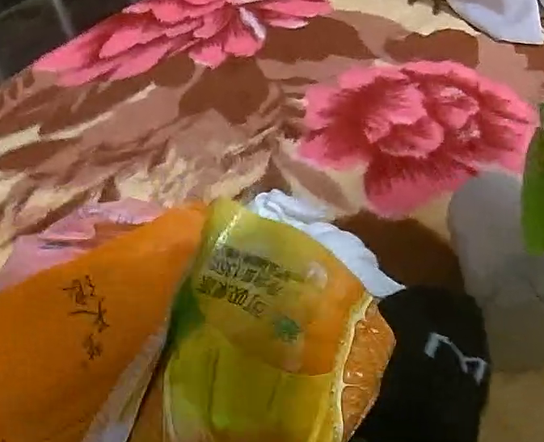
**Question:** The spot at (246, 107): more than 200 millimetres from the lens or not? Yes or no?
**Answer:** yes

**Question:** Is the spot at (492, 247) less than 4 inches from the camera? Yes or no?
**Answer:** no

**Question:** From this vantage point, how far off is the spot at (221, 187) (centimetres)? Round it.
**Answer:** About 29 centimetres.

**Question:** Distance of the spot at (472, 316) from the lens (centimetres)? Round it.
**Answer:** 14 centimetres or so.

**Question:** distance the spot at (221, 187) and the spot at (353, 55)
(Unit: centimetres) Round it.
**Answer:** My estimate is 21 centimetres.

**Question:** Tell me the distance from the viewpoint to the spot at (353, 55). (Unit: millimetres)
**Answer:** Looks like 415 millimetres.

